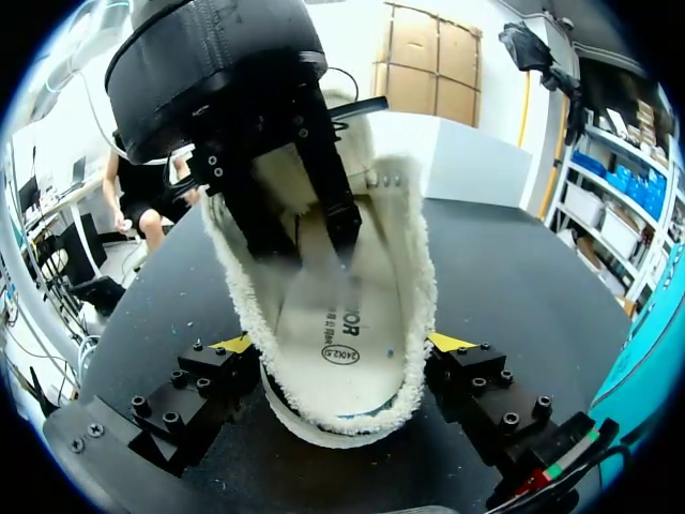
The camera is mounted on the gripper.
The distance between the lens and the surface at 268,414 is 8.9 cm.
Between the surface at 288,393 and the surface at 486,335, the one closer to the camera is the surface at 288,393.
The distance from the camera to the surface at 231,416 is 6.2 cm.
Comparing the surface at 354,298 and the surface at 457,315, the smaller distance from the camera belongs to the surface at 354,298.
The estimated depth of the surface at 195,304 from the camera is 14.0 cm.
